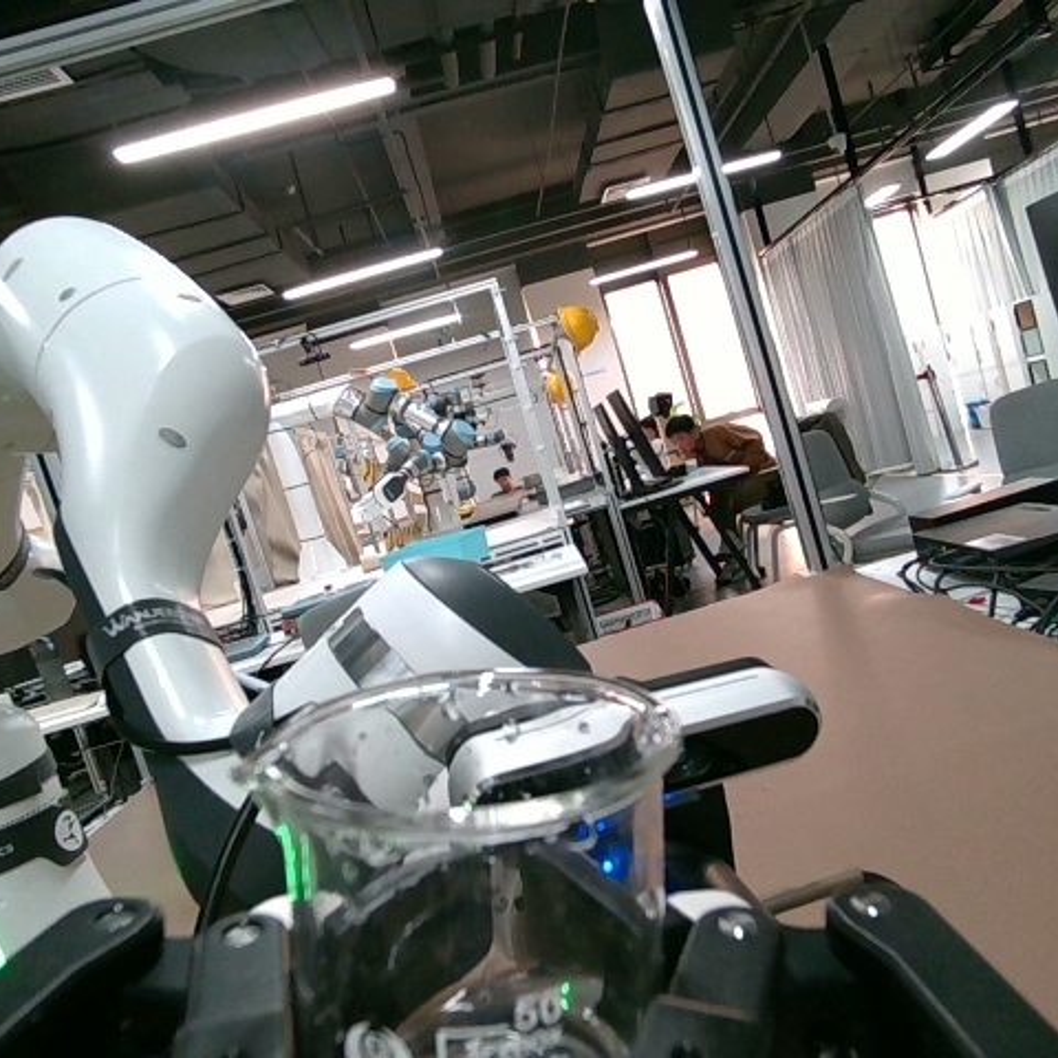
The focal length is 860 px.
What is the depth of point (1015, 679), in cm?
78.9
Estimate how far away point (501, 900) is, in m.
0.10
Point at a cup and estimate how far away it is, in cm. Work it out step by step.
Position in the image: (468, 816)
Endpoints: (287, 864), (662, 864)
Size in the image = 662 − 287 = 375 px
Real size ≈ 4.8 cm
Distance = focal length × real size / size in the image = 860 × 4.8 / 375 = 11.0 cm
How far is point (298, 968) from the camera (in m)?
0.10
